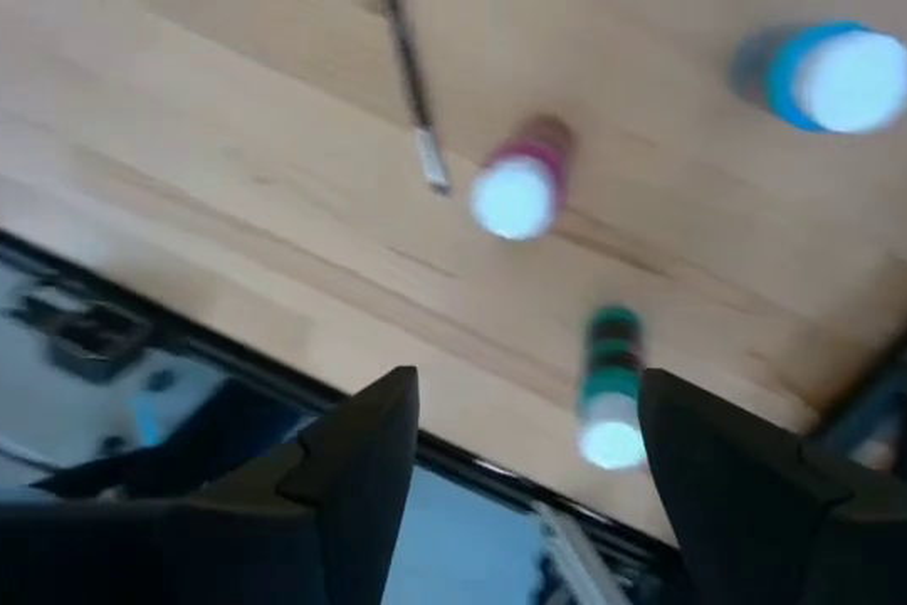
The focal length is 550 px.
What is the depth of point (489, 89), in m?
0.272
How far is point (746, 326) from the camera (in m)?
0.297
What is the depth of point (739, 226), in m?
0.274
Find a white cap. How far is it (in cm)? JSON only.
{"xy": [857, 81], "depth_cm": 15.3}
